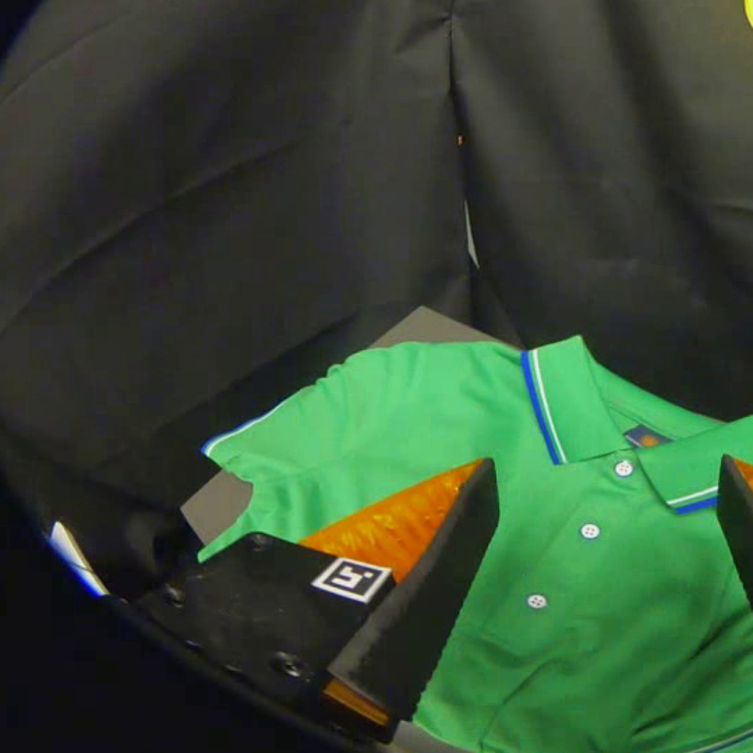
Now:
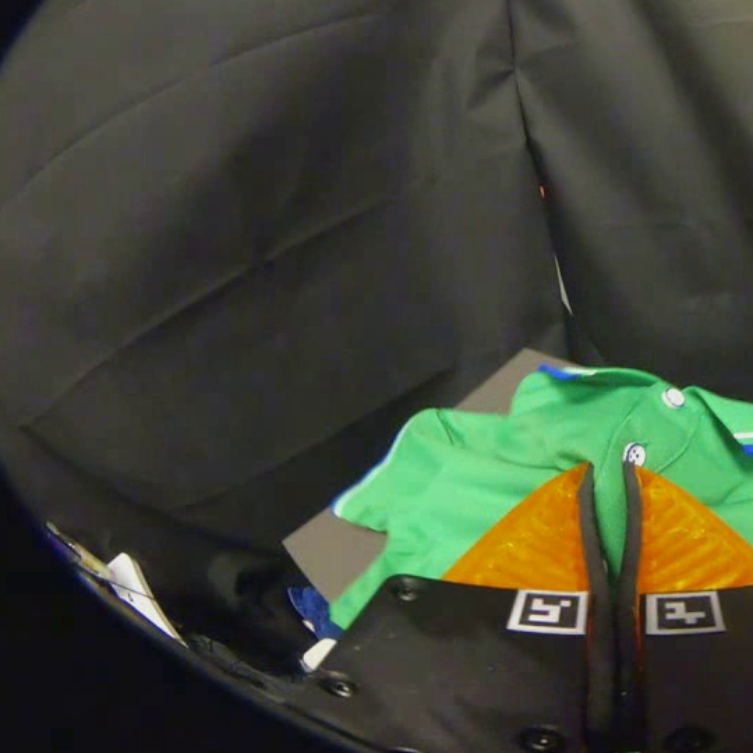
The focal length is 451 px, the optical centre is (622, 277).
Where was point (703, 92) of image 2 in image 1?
[638, 58]
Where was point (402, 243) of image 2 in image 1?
[312, 186]
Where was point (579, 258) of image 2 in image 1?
[487, 213]
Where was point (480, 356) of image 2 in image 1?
[381, 306]
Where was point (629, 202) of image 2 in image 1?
[544, 160]
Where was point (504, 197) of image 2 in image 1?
[419, 145]
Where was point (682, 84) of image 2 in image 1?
[618, 47]
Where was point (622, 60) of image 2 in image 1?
[562, 17]
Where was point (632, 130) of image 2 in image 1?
[559, 88]
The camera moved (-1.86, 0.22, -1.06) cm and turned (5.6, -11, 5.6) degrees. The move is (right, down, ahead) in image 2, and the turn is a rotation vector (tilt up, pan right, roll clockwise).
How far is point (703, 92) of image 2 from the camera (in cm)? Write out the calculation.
In image 1: (638, 58)
Lens distortion: too large to triangulate
Estimated depth ≈ 64.7 cm
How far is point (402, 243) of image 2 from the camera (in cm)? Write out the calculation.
In image 1: (312, 186)
Lens distortion: too large to triangulate
Estimated depth ≈ 65.1 cm
